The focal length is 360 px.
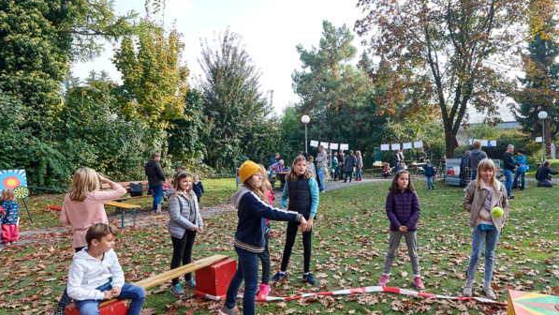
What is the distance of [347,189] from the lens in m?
18.8

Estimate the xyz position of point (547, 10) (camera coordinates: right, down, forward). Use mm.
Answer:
(13110, -7204, 15869)

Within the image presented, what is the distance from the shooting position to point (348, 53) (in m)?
42.2

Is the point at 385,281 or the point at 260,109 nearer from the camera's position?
the point at 385,281

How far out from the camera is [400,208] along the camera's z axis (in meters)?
5.27

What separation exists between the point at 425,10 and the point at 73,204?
1888 cm

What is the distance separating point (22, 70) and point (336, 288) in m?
19.7

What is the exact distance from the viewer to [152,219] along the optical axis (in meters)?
12.8

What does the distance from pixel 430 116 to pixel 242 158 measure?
15852 mm

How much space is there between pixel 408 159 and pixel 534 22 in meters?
16.0

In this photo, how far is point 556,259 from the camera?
20.0ft

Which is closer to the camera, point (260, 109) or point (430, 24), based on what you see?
point (430, 24)

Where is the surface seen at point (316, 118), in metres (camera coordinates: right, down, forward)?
(4.16, -4.04, 37.67)

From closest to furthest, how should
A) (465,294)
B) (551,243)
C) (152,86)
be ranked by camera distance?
(465,294) → (551,243) → (152,86)

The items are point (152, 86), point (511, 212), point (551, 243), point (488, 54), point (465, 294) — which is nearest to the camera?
point (465, 294)

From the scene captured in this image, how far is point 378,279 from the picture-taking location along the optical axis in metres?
5.89

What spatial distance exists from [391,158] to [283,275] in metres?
27.1

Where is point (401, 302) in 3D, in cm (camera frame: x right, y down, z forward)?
(175, 206, 493)

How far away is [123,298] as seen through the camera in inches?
171

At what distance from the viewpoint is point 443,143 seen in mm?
31520

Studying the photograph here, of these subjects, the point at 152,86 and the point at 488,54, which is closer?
the point at 488,54

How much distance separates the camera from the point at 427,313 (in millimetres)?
4544

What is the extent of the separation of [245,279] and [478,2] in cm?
1846
